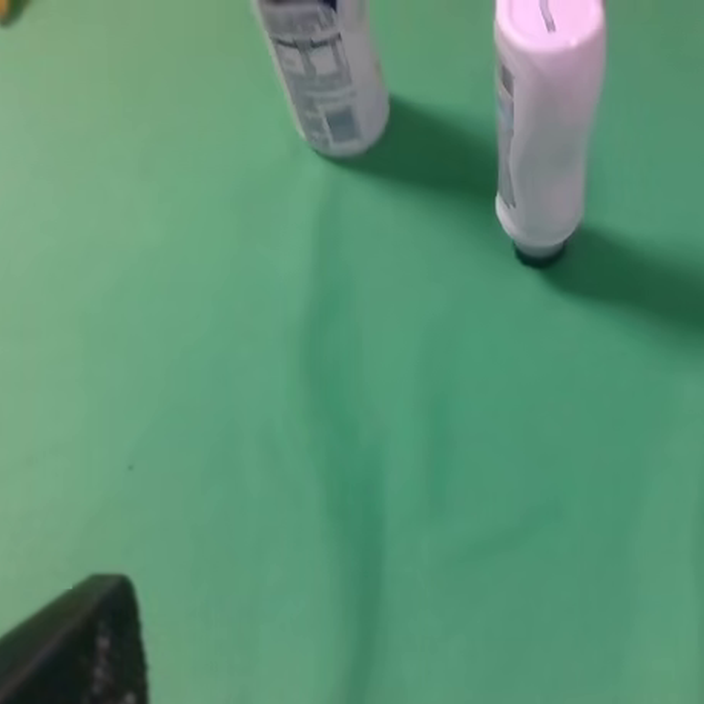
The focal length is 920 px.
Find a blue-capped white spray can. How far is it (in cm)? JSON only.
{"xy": [322, 72], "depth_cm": 40.6}
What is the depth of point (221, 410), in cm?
41.6
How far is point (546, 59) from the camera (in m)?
0.305
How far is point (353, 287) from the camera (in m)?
0.440
